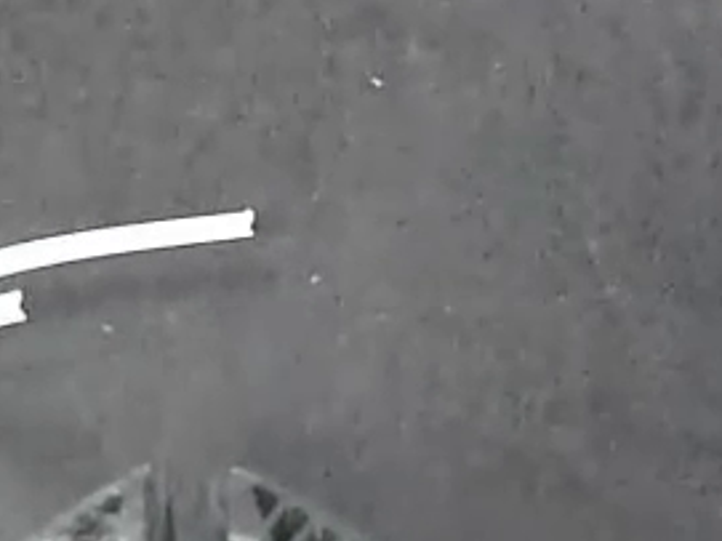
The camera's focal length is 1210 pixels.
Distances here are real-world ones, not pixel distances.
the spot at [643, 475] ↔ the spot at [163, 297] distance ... 3 in.
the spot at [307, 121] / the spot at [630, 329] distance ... 2 in.
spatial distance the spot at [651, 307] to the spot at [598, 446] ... 1 in.
